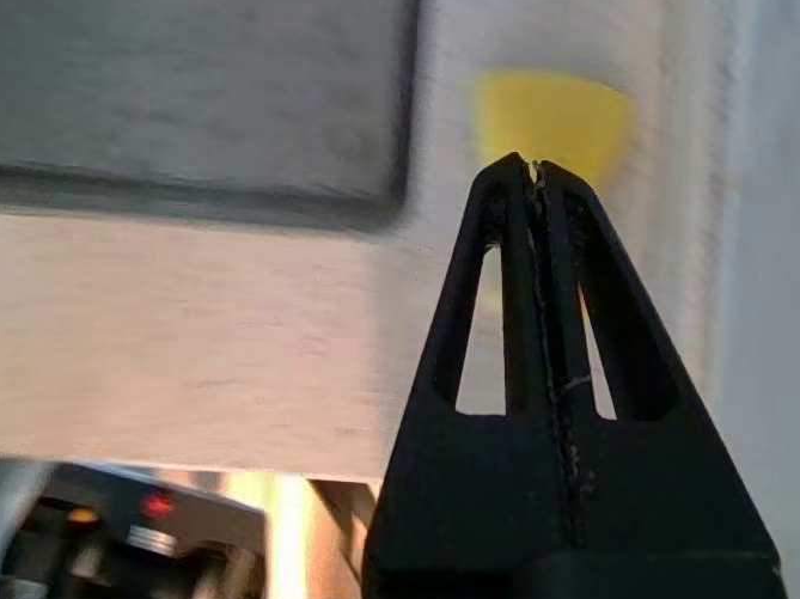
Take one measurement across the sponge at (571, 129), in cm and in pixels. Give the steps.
Physical size ≈ 6.8 cm
Endpoints: (474, 104), (631, 146)
Size in pixels = √((631 − 474)² + (146 − 104)²) = 163 px
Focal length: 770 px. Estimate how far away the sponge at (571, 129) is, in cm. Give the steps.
Distance = focal length × physical size ÷ size in pixels = 770 × 6.8 ÷ 163 = 32.1 cm
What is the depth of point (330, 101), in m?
0.538
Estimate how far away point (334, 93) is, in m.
0.538
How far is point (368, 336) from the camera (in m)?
0.322
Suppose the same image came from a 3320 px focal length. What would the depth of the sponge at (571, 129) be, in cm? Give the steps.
Distance = focal length × physical size ÷ size in pixels = 3320 × 6.8 ÷ 163 = 138.5 cm
